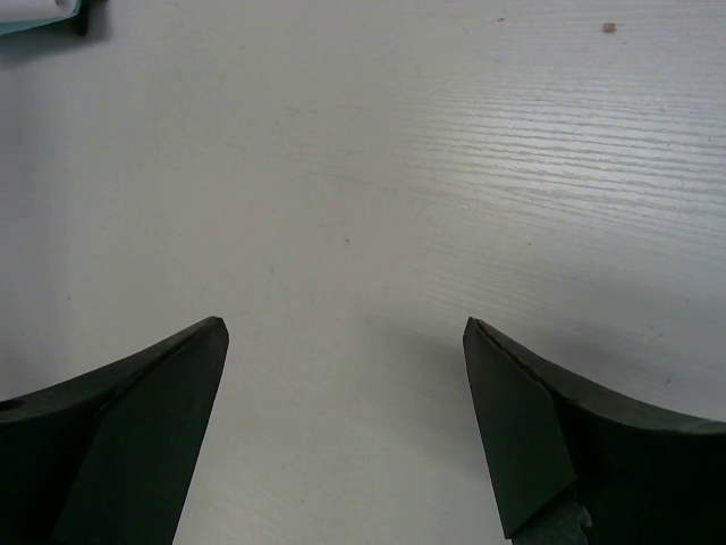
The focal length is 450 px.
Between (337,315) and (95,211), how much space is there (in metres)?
0.293

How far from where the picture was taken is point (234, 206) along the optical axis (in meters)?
0.350

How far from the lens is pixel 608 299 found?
23.2 centimetres

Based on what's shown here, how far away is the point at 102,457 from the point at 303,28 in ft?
0.997

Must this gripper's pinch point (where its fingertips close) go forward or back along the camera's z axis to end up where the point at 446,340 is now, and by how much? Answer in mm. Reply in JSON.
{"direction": "forward", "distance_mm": 127}

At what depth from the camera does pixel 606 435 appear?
0.211 ft

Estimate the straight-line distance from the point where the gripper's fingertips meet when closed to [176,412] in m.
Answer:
0.059

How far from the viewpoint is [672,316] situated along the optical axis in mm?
219

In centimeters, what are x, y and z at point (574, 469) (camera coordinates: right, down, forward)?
(3.6, 3.2, 7.4)

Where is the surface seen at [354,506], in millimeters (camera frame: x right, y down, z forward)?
(-7, 166, 323)

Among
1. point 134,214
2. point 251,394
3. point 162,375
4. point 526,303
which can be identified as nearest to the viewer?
point 162,375

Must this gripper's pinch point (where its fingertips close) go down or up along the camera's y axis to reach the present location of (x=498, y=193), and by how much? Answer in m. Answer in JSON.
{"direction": "up", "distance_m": 0.065}

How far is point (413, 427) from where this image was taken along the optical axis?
0.294m

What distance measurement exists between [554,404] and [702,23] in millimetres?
222

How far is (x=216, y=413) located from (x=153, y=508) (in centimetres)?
30.2

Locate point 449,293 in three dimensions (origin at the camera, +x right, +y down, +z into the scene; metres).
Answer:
(0.053, 0.009, 0.273)

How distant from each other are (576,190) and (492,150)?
0.166 ft

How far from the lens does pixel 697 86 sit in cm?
20.6

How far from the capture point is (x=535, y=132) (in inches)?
9.48

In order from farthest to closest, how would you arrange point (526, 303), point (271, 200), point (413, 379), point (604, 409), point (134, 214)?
1. point (134, 214)
2. point (271, 200)
3. point (413, 379)
4. point (526, 303)
5. point (604, 409)

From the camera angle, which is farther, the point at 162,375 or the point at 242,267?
the point at 242,267

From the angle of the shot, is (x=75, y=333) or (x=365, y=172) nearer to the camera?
(x=365, y=172)

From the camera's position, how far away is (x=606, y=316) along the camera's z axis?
233 millimetres

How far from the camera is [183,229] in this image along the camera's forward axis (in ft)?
1.247

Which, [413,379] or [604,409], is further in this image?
[413,379]

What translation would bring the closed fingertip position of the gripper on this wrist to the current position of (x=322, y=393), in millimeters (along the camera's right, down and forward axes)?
(-24, 67, 177)

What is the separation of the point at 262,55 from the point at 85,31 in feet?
0.741
